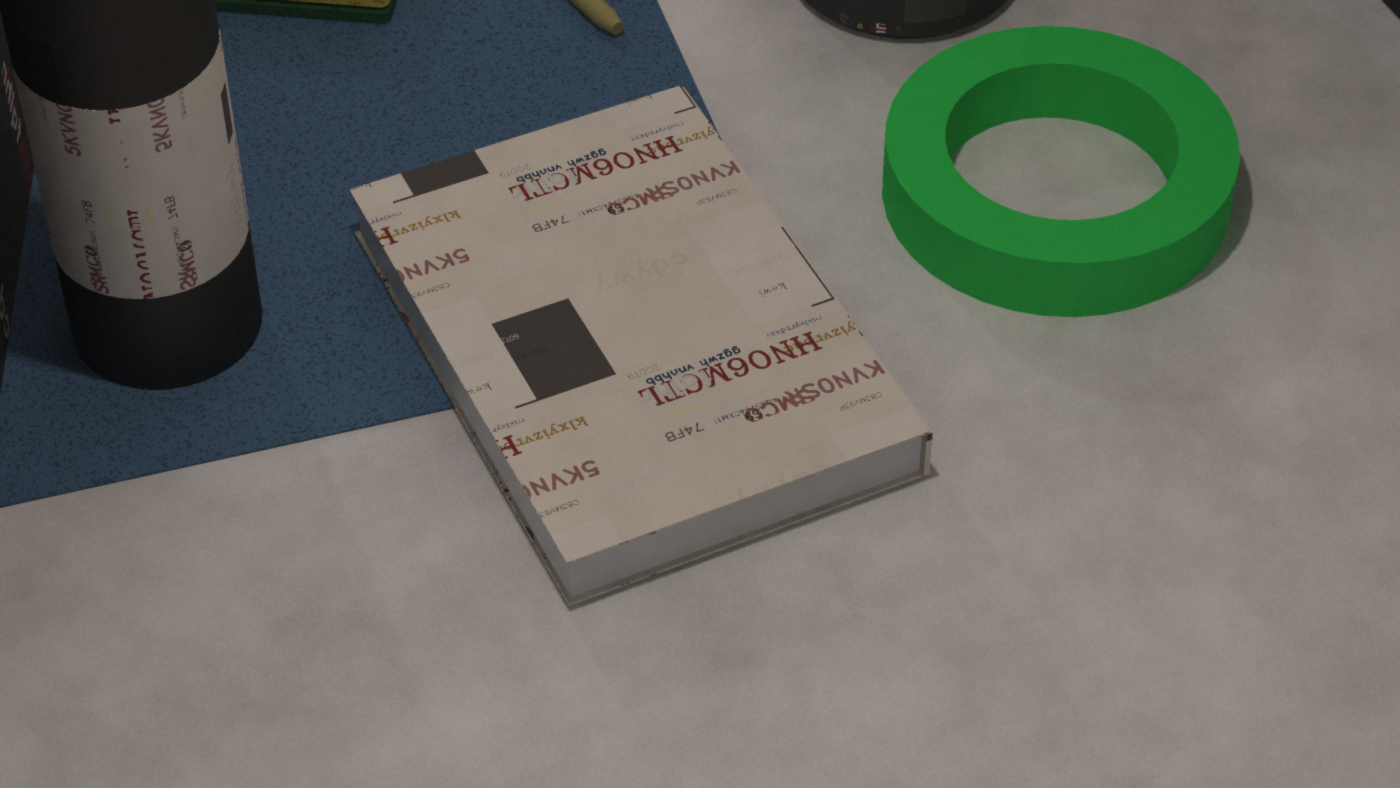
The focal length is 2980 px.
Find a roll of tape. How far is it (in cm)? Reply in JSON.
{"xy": [1049, 249], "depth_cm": 93.5}
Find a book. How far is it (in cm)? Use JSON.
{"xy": [636, 342], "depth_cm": 91.1}
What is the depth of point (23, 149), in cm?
97.6
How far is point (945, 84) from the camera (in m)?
0.99
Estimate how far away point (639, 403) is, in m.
0.89
